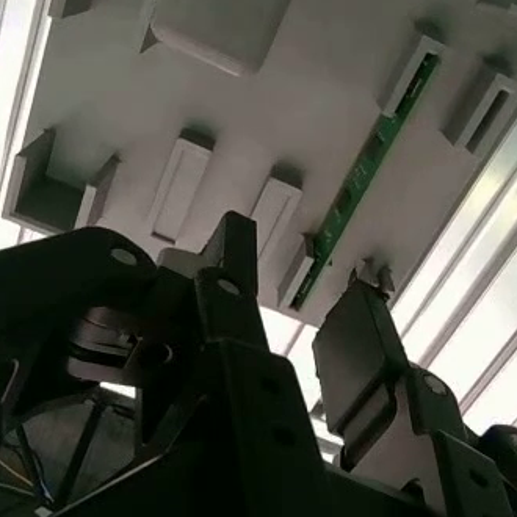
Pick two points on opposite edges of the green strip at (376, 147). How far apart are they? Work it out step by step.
Physical size ≈ 12.6 cm
Edges: (296, 293), (429, 53)
Size in the image = √((429 − 296)² + (293 − 53)²) = 274 px
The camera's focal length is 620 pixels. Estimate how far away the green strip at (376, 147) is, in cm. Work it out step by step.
Depth = focal length × physical size / size in the image = 620 × 12.6 / 274 = 28.5 cm
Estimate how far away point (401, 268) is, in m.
0.333
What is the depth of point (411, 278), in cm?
34.3
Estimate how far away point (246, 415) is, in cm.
8.4
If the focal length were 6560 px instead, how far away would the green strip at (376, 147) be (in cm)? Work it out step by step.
Depth = focal length × physical size / size in the image = 6560 × 12.6 / 274 = 301.7 cm
